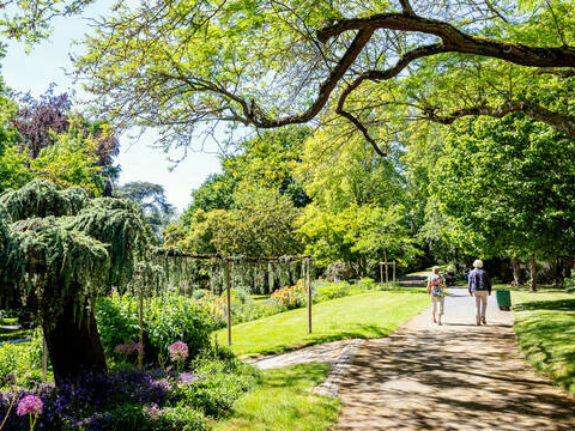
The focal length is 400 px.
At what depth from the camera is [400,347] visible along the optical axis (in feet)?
32.1

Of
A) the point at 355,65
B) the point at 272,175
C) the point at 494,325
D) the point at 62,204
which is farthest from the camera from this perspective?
the point at 494,325

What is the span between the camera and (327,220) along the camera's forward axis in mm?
25344

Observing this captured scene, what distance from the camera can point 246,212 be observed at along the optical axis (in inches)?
1085

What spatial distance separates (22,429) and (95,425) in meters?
0.94

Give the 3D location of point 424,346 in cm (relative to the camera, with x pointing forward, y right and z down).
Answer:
(980, 327, 314)

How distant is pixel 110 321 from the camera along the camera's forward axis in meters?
8.55

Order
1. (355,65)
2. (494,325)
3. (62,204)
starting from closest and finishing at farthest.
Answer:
(62,204) → (355,65) → (494,325)

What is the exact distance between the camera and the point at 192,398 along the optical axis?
5.76 m

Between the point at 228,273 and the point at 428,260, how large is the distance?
42652mm

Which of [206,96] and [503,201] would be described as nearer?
[206,96]

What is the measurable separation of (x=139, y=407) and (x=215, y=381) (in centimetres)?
166

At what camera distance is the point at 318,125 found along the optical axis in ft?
30.6

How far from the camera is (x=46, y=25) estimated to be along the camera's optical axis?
4987 millimetres

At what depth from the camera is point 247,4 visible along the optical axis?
552cm

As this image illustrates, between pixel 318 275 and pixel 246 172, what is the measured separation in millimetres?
27765

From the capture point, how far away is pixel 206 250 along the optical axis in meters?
30.5

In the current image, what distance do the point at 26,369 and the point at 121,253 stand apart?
4886mm

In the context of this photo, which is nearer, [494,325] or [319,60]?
[319,60]

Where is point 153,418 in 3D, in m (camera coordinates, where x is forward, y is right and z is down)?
(4.82, -1.64, 2.49)

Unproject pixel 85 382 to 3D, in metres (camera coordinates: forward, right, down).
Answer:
(5.48, -2.84, 2.35)

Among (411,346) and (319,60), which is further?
(411,346)

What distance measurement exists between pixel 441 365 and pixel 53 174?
13.3 metres
